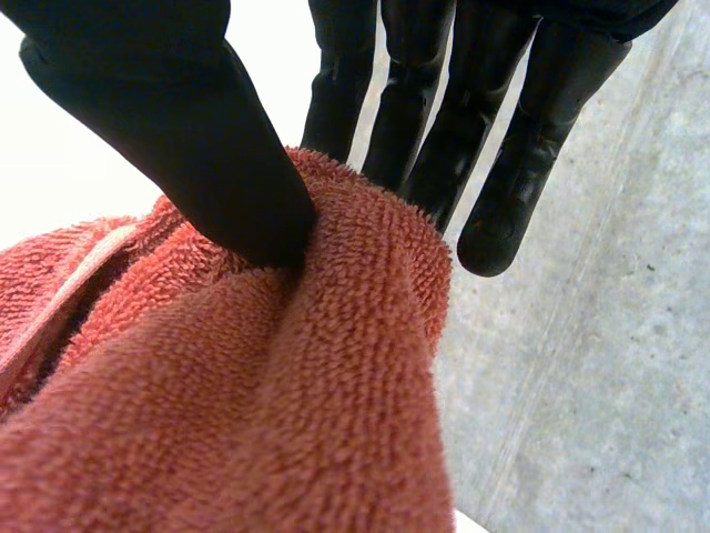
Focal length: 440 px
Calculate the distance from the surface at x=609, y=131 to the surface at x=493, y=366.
381 mm
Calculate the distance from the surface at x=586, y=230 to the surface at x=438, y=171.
577 mm
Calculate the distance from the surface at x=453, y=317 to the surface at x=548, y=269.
165 mm
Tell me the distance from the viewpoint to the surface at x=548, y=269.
638 mm
